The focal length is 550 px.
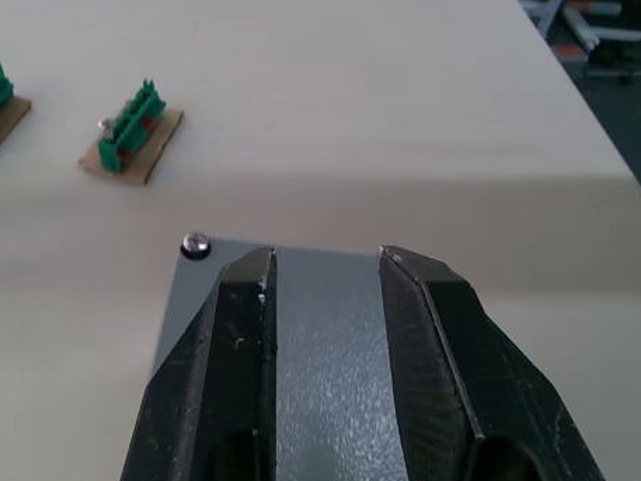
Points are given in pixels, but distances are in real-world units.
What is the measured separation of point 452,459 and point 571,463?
12mm

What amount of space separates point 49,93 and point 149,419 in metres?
0.25

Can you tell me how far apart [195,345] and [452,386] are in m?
0.03

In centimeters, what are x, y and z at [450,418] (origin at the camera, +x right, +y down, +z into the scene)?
(1.4, 2.0, 6.4)

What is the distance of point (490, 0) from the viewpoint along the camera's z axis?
0.40m

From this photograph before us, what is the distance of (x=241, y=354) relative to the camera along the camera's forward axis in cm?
6.6

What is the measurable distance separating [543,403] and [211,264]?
0.533 ft

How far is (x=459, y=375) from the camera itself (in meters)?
0.07

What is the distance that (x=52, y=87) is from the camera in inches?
10.49

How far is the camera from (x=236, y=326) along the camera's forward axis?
0.07 m

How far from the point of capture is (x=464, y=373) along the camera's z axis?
0.07 meters

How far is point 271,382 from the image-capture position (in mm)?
67

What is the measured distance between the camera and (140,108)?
9.51 inches

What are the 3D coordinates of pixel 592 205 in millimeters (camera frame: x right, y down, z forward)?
(133, -17, 279)

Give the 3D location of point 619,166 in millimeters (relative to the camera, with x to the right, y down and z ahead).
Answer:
(158, -40, 302)

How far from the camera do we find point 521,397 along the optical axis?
64 mm

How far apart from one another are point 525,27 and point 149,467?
0.40 meters

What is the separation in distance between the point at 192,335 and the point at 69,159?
198 mm
